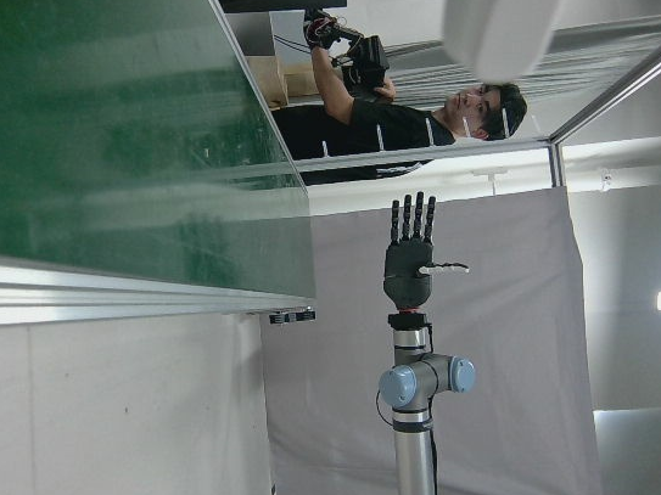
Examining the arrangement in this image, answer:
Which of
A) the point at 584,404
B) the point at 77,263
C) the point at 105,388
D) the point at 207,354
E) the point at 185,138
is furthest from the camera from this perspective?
the point at 584,404

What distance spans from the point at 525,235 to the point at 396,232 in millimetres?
535

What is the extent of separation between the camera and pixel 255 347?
5.169ft

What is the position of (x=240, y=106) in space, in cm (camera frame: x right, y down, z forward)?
(-9.3, -14.6, 57.9)

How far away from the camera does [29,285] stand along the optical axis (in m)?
0.185

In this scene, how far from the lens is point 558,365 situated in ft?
5.302

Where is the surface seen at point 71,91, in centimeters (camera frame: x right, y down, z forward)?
(-10.1, -6.1, 21.5)

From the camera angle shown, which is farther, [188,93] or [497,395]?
[497,395]

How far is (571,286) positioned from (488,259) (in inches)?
9.50

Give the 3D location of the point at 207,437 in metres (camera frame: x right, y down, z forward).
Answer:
(-0.233, 0.360, 1.055)

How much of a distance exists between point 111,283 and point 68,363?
0.399 metres

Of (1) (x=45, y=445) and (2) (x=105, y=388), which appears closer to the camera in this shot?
(1) (x=45, y=445)

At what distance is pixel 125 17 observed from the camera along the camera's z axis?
278 mm

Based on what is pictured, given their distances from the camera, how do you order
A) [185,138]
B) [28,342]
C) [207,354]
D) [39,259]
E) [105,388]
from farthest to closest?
[207,354]
[105,388]
[28,342]
[185,138]
[39,259]

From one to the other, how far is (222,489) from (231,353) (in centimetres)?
30.1

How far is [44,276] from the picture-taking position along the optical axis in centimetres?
19.1

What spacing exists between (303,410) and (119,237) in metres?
1.496

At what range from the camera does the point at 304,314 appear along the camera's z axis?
1395mm

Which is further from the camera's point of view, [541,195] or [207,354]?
[541,195]

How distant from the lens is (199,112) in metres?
0.411

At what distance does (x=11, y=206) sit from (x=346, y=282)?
5.005ft

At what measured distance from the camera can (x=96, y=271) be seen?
0.227 meters

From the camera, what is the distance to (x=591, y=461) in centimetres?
159.3
